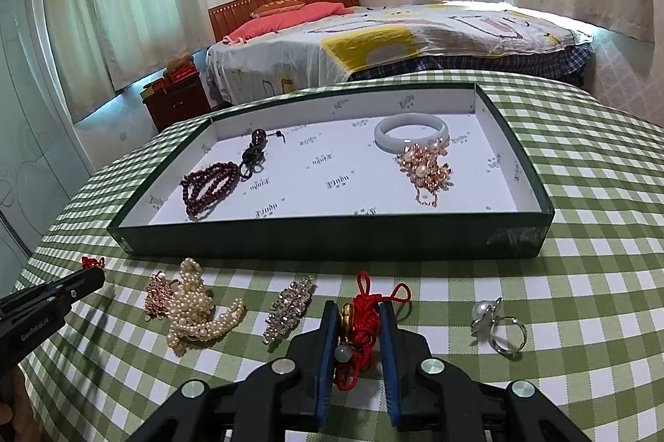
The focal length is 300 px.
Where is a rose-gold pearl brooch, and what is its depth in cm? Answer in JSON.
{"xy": [424, 171], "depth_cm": 20.4}
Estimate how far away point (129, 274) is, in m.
0.198
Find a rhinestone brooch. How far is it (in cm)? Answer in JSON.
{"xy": [290, 307], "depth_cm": 14.9}
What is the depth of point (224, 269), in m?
0.184
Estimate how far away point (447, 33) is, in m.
0.585
